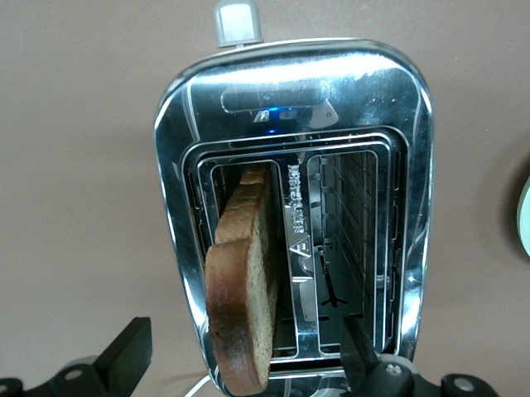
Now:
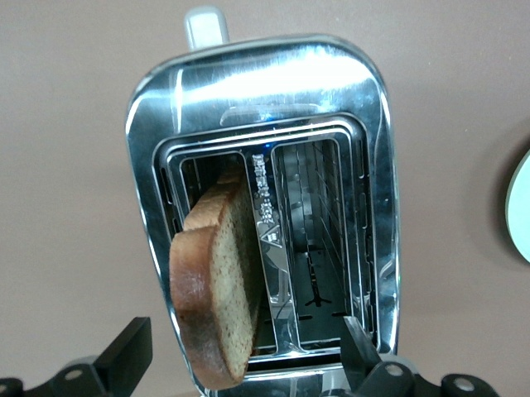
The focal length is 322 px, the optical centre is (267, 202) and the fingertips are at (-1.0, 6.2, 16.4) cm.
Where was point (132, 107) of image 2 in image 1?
[162, 108]
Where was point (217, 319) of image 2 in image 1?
[250, 334]
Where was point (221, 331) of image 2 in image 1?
[253, 344]
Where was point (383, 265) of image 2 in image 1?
[410, 276]
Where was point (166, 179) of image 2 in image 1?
[194, 184]
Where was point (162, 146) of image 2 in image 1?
[193, 152]
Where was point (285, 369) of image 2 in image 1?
[303, 370]
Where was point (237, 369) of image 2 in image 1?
[263, 376]
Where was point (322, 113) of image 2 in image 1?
[364, 125]
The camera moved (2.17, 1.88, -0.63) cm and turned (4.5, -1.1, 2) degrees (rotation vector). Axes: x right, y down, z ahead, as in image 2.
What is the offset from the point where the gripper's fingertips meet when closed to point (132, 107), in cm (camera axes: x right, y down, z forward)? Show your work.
In image 1: (162, 108)
Lens distortion: small
With the camera's turn undone = (162, 108) rotated by (-4.5, 1.1, -2) degrees = (168, 139)
Shift in x = 168 - 132 = 36 px
Pixels from centre = 168 - 267 = -99 px
Depth = (focal length * move right - pixels from centre * move ahead) / shift = (322 * 2.17 - (-99) * (-0.63)) / 36 = (698.74 - 62.37) / 36 = 636.37 / 36 = 17.7 cm
Right of the camera = (x - centre x) * depth / focal length = (132 - 267) * 17.7 / 322 = -7.4 cm
Down from the camera = (y - centre y) * depth / focal length = (107 - 202) * 17.7 / 322 = -5.2 cm
Offset = (right, down, depth) - fingertips = (-7.4, -5.2, 17.7) - (-1.0, 6.2, 16.4) = (-6.4, -11.4, 1.3) cm
Would the fingertips close on that exact spot? no
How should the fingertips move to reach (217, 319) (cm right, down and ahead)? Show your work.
In image 1: (250, 334)
Lens distortion: small
With the camera's turn undone = (250, 334) rotated by (-4.5, 1.1, -2) degrees = (261, 365)
Shift in y = 365 - 319 = 46 px
Pixels from centre = 365 - 202 = 163 px
Depth = (focal length * move down - pixels from centre * move ahead) / shift = (322 * 1.88 - 163 * (-0.63)) / 46 = (605.36 - (-102.69)) / 46 = 708.05 / 46 = 15.4 cm
Right of the camera = (x - centre x) * depth / focal length = (217 - 267) * 15.4 / 322 = -2.4 cm
Down from the camera = (y - centre y) * depth / focal length = (319 - 202) * 15.4 / 322 = 5.6 cm
Offset = (right, down, depth) - fingertips = (-2.4, 5.6, 15.4) - (-1.0, 6.2, 16.4) = (-1.4, -0.6, -1.0) cm
Would the fingertips close on that exact spot? yes
